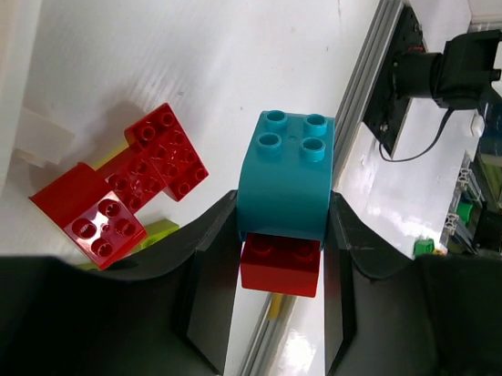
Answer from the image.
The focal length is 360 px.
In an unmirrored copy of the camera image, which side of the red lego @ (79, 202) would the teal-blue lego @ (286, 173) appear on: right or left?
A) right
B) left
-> A) right
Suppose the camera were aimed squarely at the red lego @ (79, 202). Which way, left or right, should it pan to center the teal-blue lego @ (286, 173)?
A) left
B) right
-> B) right
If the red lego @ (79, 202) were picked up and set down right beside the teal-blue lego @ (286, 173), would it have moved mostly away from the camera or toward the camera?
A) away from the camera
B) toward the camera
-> B) toward the camera
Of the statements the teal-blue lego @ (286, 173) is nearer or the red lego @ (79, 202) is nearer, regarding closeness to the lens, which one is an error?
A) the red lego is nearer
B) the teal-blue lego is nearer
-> A) the red lego is nearer
